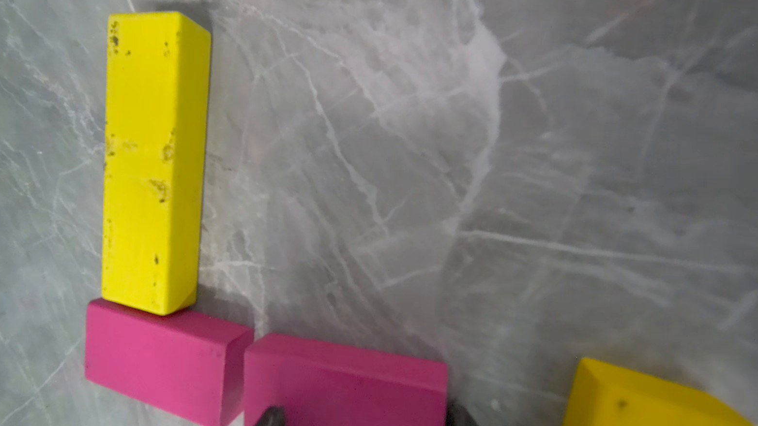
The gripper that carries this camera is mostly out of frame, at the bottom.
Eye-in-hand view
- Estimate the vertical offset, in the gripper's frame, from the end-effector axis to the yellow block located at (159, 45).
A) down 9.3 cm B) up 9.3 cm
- B
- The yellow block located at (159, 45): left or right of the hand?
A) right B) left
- B
